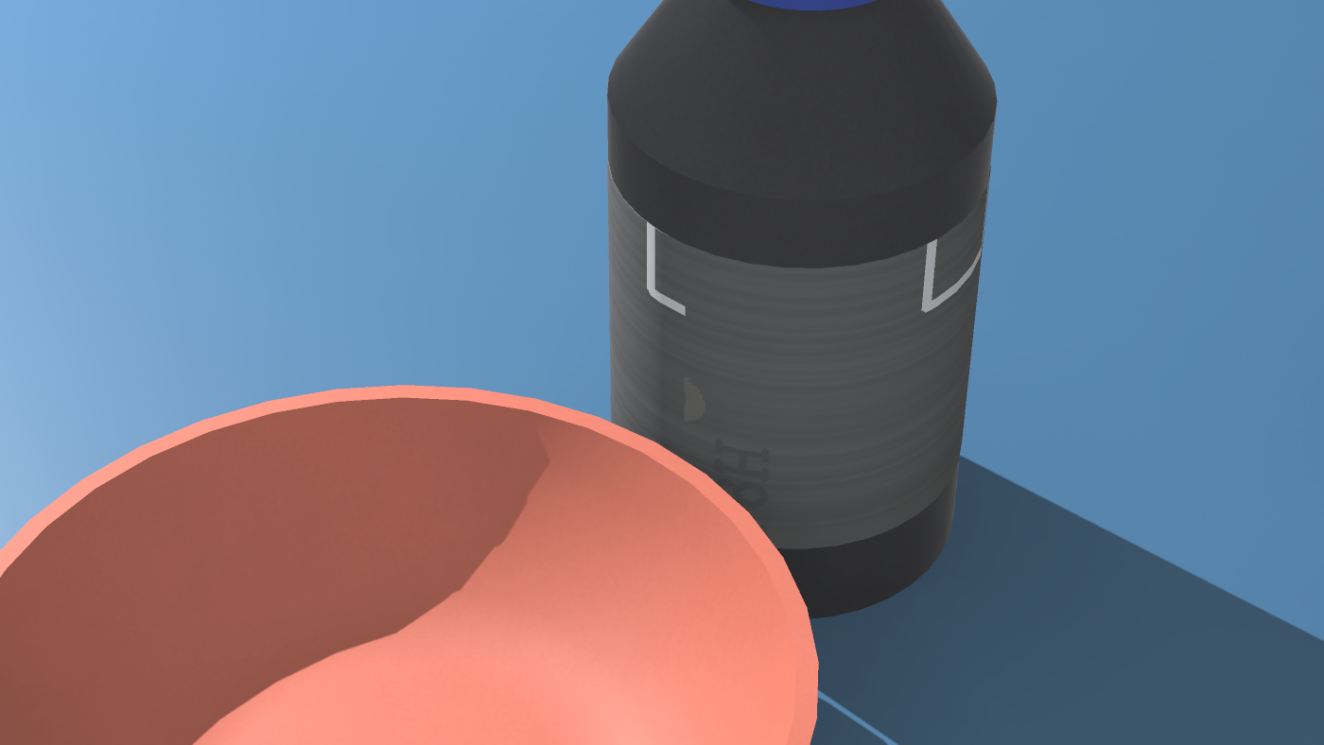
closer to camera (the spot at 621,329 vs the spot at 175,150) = the spot at 621,329
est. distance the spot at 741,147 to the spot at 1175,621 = 108 mm
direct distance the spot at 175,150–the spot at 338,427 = 124 mm
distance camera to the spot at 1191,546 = 389 mm
